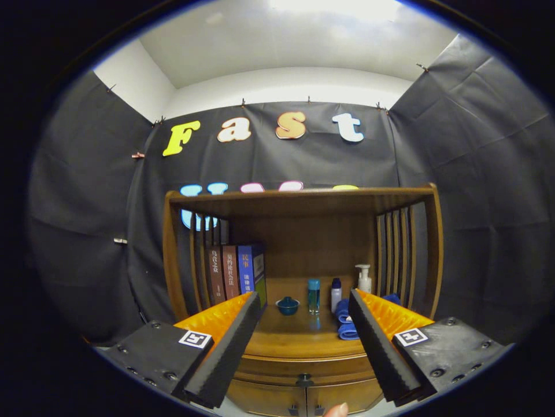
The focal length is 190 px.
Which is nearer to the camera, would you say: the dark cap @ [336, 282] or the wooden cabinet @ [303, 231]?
The dark cap

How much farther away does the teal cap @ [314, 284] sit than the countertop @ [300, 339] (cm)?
Around 16.5 centimetres

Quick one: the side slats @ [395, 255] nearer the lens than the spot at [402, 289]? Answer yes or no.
No

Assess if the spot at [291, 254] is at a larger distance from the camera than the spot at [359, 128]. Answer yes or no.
No

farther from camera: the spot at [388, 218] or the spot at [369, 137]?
The spot at [369, 137]

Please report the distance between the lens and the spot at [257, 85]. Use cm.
Around 136.0 centimetres

